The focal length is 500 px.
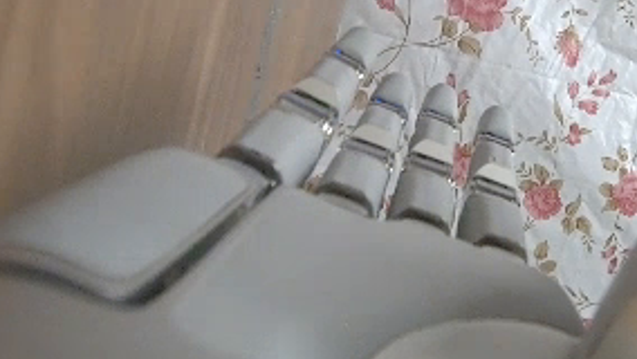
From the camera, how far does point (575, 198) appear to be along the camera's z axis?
1.870 feet

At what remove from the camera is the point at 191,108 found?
24.1 cm

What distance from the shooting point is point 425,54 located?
0.557m

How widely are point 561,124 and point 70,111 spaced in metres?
0.525

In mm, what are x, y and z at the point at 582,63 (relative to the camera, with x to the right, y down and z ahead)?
(311, -125, 531)

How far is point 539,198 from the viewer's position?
0.579 metres

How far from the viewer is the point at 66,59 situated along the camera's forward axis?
6.03 inches

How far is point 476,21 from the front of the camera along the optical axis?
0.535 meters

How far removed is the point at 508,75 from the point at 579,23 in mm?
106

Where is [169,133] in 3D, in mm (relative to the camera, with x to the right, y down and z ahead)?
(-56, -19, 229)

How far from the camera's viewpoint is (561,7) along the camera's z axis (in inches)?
20.49

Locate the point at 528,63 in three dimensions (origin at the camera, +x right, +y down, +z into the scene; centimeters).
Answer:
(24.3, -12.3, 53.8)

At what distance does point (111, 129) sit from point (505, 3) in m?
0.469

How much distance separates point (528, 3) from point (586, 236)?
0.929 feet

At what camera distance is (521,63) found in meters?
0.539

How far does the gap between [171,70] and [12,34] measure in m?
0.080

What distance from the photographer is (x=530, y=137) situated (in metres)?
0.559
